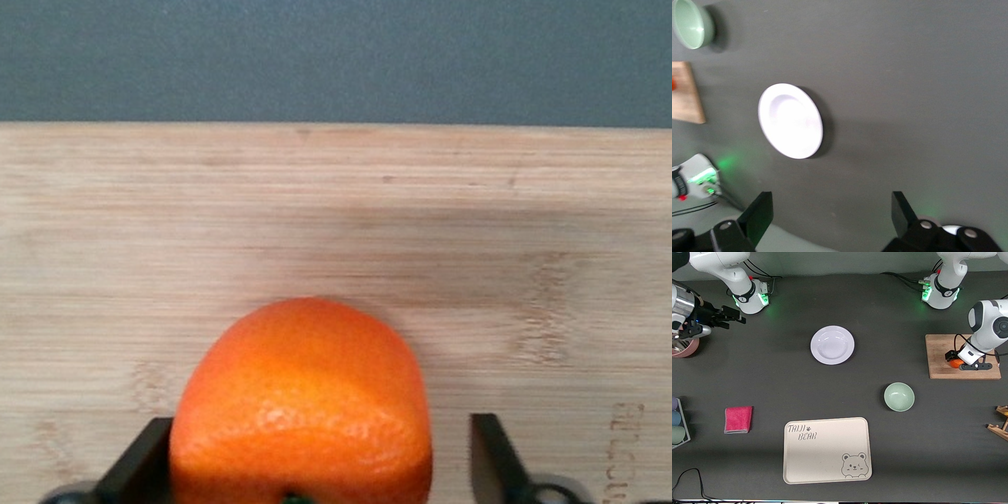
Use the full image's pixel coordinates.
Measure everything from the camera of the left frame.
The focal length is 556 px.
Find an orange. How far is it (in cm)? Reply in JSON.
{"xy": [302, 434], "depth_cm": 11.8}
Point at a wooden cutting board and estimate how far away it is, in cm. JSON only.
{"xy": [330, 213], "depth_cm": 16.2}
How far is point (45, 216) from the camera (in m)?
0.164
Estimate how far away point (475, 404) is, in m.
0.177
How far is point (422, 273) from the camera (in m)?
0.166
